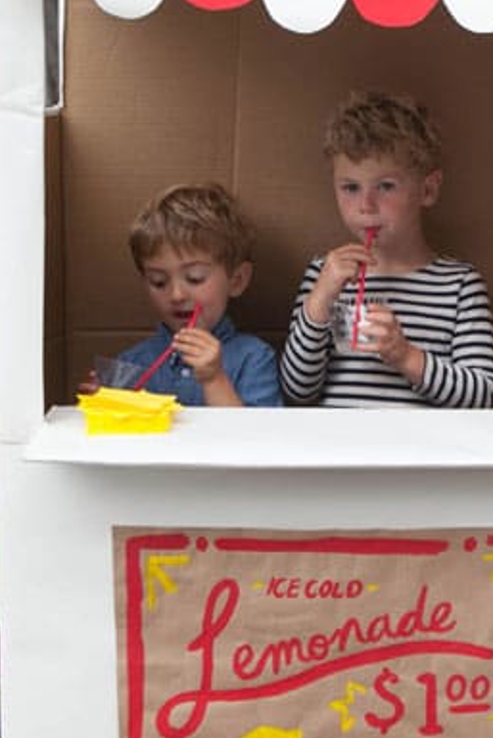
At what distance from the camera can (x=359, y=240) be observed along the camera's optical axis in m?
3.51

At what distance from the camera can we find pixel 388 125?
319 cm

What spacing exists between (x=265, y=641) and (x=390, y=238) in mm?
924

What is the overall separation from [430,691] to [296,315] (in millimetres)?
859

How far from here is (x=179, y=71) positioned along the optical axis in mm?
3612

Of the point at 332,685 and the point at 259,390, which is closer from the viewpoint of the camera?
the point at 332,685

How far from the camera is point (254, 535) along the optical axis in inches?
108

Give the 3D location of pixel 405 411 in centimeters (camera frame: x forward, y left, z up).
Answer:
(281, -28, -7)

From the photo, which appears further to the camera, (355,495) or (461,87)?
(461,87)

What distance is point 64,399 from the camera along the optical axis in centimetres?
361

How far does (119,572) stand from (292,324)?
2.64 feet

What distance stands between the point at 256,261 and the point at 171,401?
1016 millimetres

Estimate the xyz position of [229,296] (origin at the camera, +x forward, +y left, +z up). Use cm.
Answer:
(337, 4, 15)

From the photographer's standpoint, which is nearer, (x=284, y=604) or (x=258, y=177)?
(x=284, y=604)

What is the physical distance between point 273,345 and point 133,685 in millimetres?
1093

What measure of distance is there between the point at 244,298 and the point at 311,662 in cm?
116

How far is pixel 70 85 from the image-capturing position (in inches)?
142

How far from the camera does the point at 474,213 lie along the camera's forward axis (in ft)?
12.0

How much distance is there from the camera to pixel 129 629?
278 centimetres

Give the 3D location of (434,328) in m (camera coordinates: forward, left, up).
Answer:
(3.30, -0.38, 0.08)

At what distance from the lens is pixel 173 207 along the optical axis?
3.29 m
